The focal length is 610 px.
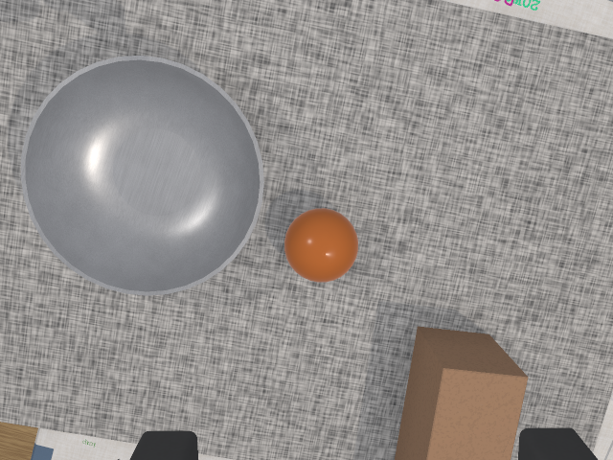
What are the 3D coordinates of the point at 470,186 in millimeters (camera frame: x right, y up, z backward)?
(132, 35, -495)

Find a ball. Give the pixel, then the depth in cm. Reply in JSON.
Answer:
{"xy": [321, 244], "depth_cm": 44.2}

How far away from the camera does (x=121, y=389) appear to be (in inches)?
20.36

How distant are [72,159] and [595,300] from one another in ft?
1.438

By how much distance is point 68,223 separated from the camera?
1.509 ft

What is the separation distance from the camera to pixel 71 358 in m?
0.510

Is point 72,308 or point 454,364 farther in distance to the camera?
point 72,308

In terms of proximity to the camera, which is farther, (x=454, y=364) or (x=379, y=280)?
(x=379, y=280)

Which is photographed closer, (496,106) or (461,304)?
(496,106)

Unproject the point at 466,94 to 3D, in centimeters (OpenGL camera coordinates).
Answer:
(12.5, 10.6, -48.0)

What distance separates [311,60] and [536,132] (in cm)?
18.7

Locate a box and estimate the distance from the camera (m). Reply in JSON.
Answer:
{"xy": [460, 399], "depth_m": 0.437}

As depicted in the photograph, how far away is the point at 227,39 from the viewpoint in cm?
46.5

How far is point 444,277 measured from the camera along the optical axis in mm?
509

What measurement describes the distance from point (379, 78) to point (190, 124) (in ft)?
0.494

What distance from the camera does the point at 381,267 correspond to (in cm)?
50.5

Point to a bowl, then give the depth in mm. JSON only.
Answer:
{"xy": [142, 175], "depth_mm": 479}

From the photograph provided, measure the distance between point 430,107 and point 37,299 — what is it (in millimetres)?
351

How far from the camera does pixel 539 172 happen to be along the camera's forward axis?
0.495 metres

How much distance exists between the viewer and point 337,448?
53.6 centimetres
